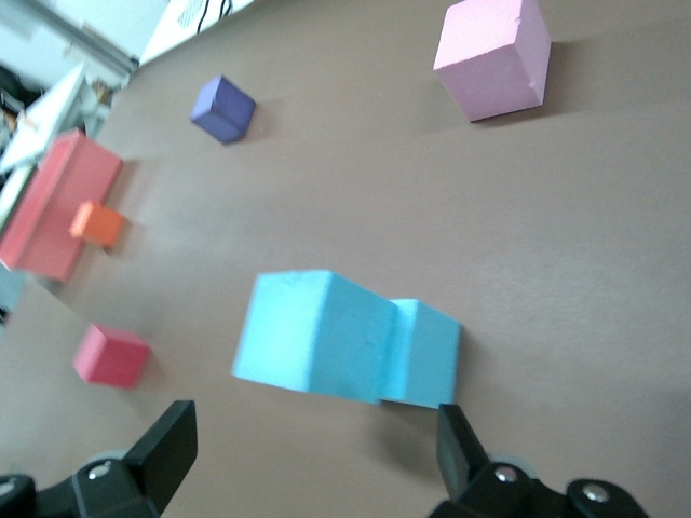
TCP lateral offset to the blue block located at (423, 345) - 6 cm right.
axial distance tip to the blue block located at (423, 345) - 9 cm.
